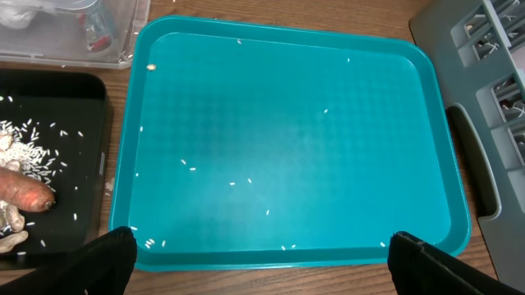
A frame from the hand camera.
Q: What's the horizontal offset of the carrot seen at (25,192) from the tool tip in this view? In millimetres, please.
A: 218 millimetres to the left
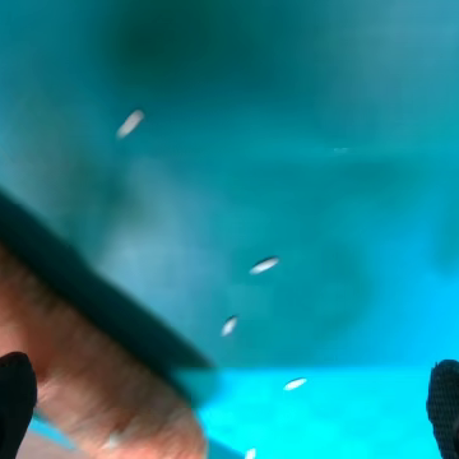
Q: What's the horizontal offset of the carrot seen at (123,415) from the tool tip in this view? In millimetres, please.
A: 28 millimetres to the left
